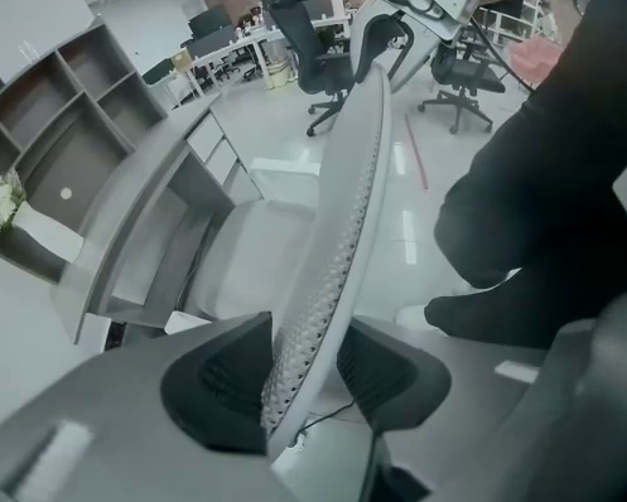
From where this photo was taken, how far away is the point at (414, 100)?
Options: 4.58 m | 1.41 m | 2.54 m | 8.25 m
1.41 m
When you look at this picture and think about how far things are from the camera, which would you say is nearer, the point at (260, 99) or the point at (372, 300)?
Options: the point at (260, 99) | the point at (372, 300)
the point at (372, 300)
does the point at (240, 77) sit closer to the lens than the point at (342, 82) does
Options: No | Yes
No
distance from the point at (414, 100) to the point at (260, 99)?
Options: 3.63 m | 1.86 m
1.86 m
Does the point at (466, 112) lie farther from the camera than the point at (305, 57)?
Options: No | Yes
Yes
